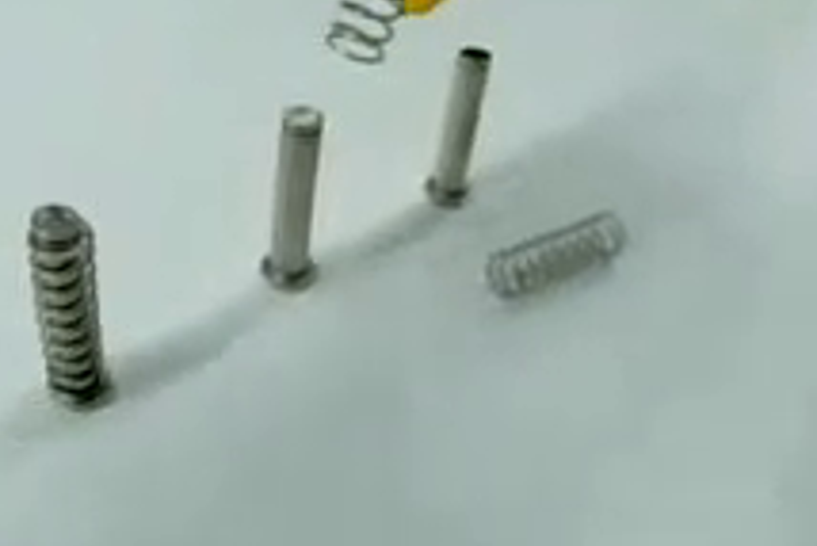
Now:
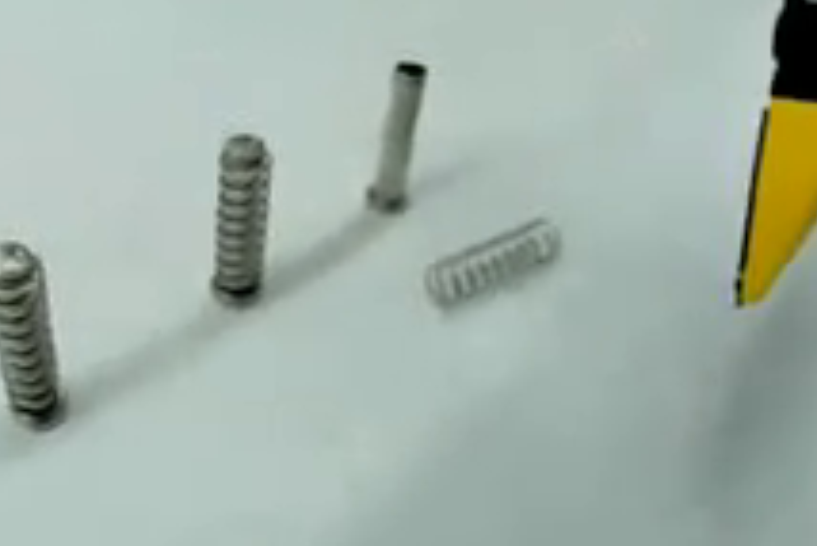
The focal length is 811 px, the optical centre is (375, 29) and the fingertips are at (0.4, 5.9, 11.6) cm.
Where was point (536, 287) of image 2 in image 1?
[600, 281]
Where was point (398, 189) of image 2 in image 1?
[459, 179]
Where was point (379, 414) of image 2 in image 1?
[431, 406]
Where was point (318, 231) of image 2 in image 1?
[374, 218]
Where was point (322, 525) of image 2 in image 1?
[374, 516]
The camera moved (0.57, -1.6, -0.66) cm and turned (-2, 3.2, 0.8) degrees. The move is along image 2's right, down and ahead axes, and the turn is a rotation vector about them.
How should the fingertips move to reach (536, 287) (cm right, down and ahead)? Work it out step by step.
Same point in image 1: (600, 281)
Lens distortion: large, but it has little effect on this depth
Without the rotation = (600, 281) rotated by (2, -3.2, -0.8) degrees = (553, 244)
Parallax in y = 244 - 287 = -43 px
Pixels from centre = 244 - 29 = 215 px
Depth = (focal length × move down - pixels from centre × move ahead) / parallax = (811 × (-1.6) - 215 × (-0.66)) / (-43) = (-1297.6 - (-141.9)) / (-43) = -1155.7 / (-43) = 26.9 cm
Right of the camera ≈ 5.6 cm
Down from the camera ≈ 9.0 cm
Offset = (right, down, depth) - fingertips = (5.6, 9.0, 26.9) - (0.4, 5.9, 11.6) = (5.2, 3.1, 15.3) cm
Between the fingers? no
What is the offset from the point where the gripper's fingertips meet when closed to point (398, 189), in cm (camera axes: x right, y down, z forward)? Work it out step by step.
Same point in image 1: (459, 179)
Lens distortion: small
Without the rotation = (459, 179) rotated by (2, -3.2, -0.8) degrees = (415, 148)
Parallax in y = 148 - 189 = -41 px
Pixels from centre = 148 - 29 = 119 px
Depth = (focal length × move down - pixels from centre × move ahead) / parallax = (811 × (-1.6) - 119 × (-0.66)) / (-41) = (-1297.6 - (-78.54)) / (-41) = -1219.06 / (-41) = 29.7 cm
Right of the camera = (x - centre x) × depth / focal length = (398 - 375) × 29.7 / 811 = 0.8 cm
Down from the camera = (y - centre y) × depth / focal length = (189 - 29) × 29.7 / 811 = 5.9 cm
Offset = (right, down, depth) - fingertips = (0.8, 5.9, 29.7) - (0.4, 5.9, 11.6) = (0.4, 0.0, 18.1) cm
Between the fingers? no
